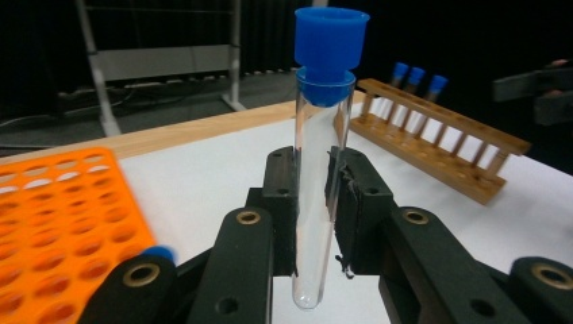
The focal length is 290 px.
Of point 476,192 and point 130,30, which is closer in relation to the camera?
point 476,192

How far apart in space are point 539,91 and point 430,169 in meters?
0.152

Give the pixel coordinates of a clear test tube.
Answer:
(318, 182)

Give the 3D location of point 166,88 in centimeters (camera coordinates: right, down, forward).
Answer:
(-85.6, -53.2, 209.1)

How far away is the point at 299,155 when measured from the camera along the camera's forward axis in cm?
7.4

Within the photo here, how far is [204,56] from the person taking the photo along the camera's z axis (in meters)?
1.749

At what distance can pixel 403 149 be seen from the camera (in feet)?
1.474

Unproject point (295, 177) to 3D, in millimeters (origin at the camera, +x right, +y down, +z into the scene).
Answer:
(2, 4, 80)

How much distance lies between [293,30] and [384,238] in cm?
273.4

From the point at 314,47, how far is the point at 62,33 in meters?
2.091

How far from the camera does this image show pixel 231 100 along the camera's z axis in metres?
1.962

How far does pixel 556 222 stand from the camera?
369mm

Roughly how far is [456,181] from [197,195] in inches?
13.28

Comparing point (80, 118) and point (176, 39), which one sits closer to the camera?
point (80, 118)

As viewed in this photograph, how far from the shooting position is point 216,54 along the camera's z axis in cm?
178.0

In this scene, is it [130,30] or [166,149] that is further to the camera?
[130,30]

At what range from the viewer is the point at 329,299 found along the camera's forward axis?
24.5 cm

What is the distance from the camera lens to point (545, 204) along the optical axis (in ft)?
1.302
